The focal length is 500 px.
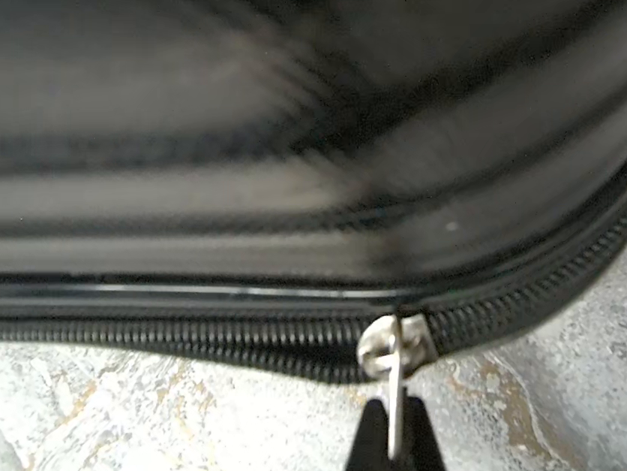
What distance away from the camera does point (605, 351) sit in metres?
0.173

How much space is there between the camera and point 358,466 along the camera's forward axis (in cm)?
8.2

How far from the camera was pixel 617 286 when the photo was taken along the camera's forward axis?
175 mm

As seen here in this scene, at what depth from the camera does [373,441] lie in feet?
0.283

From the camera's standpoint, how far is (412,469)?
0.080m

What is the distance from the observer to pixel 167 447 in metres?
0.223

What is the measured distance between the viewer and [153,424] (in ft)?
0.748

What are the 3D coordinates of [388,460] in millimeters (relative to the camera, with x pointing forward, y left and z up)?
(82, -12, -31)

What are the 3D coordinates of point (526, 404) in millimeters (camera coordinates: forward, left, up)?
(179, -76, -55)

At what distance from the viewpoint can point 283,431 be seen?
0.682 ft

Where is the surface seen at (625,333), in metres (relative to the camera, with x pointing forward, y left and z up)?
(0.171, -0.112, -0.033)

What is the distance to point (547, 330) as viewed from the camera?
0.594 feet
